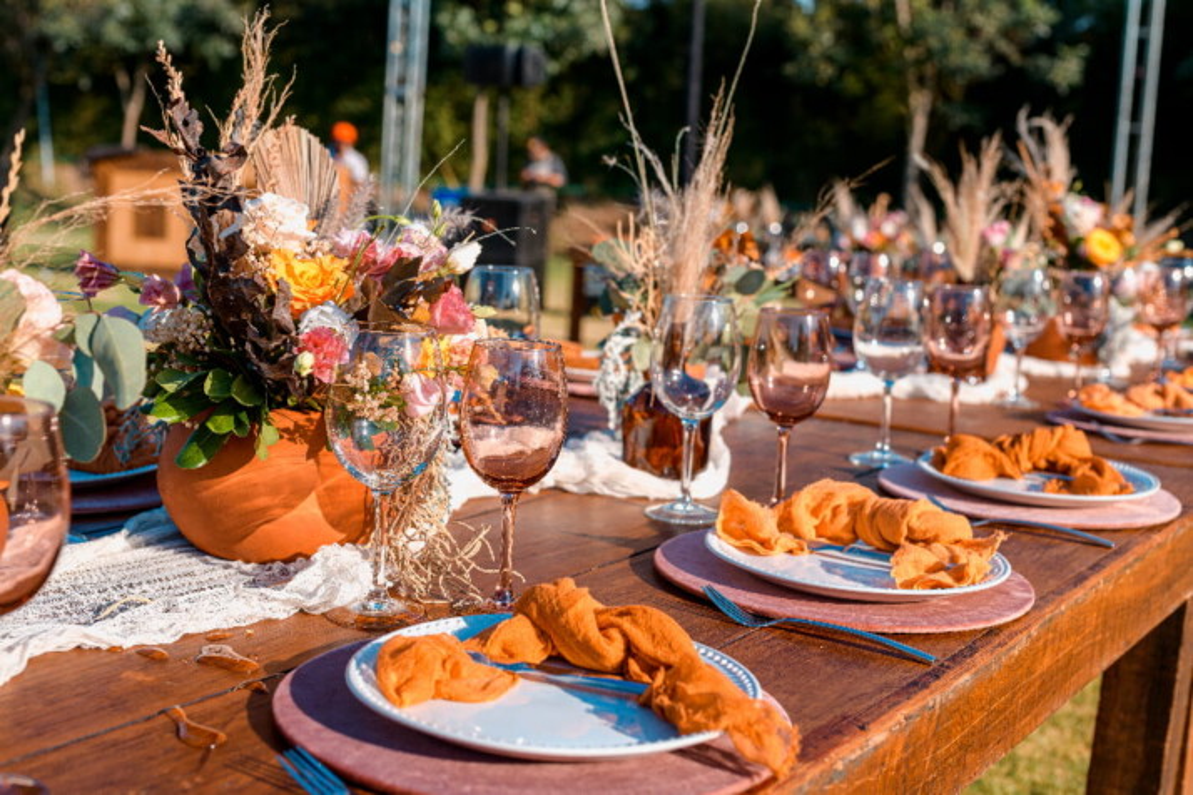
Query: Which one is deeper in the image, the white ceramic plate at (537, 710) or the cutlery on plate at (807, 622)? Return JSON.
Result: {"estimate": "cutlery on plate"}
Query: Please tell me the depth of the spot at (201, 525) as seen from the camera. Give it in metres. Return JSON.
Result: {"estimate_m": 1.553}
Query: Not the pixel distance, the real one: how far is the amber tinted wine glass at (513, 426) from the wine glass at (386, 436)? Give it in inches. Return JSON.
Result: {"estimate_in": 3.7}
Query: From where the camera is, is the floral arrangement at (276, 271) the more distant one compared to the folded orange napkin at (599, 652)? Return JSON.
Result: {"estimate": true}
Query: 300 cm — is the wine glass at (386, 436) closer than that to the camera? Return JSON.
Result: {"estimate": true}
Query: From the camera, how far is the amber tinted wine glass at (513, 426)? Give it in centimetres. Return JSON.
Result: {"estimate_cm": 140.0}
